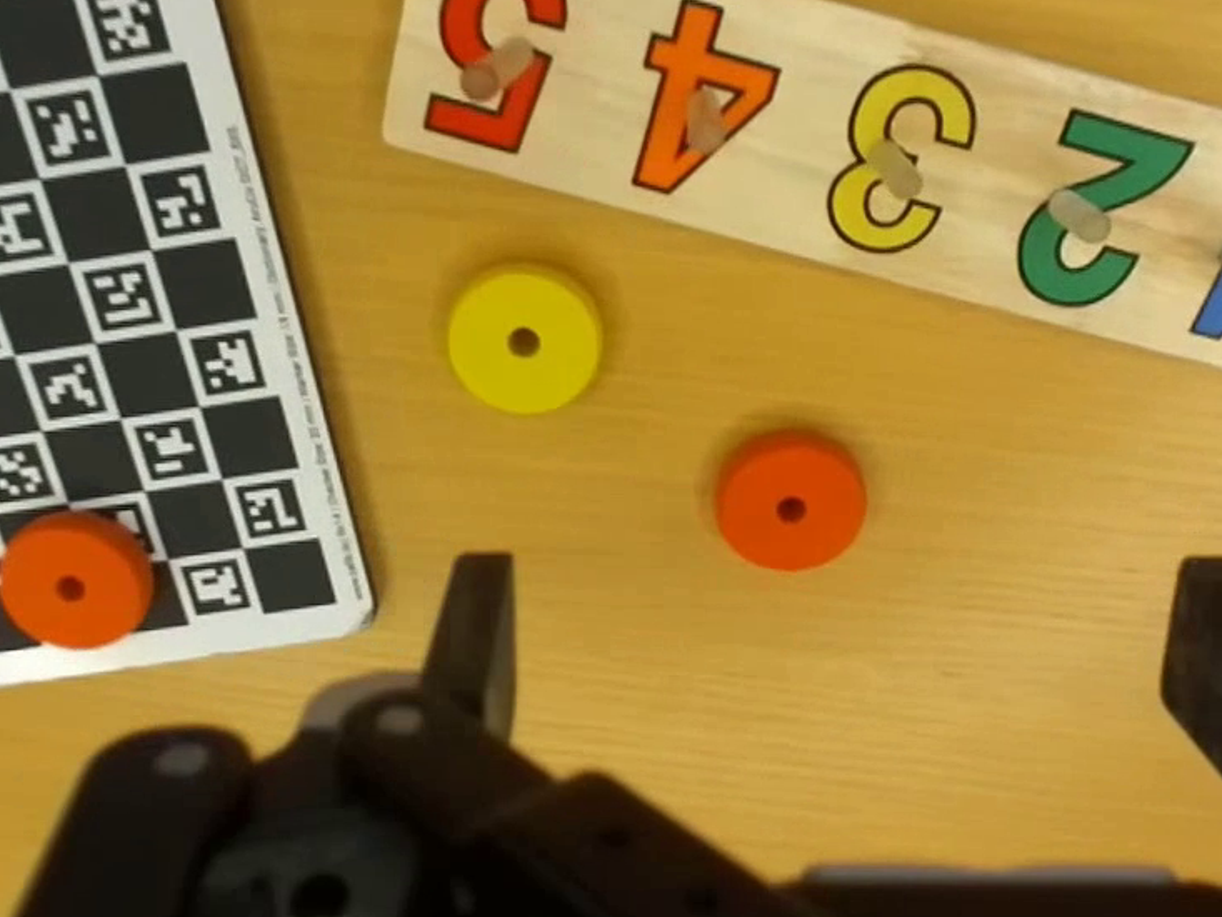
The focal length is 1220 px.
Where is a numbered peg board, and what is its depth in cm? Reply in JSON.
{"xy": [651, 27], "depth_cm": 25.8}
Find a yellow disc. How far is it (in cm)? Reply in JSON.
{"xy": [524, 327], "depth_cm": 29.3}
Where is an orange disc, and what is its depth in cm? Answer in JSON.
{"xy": [791, 502], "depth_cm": 31.0}
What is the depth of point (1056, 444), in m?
0.306
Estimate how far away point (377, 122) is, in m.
0.280
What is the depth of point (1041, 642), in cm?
33.0
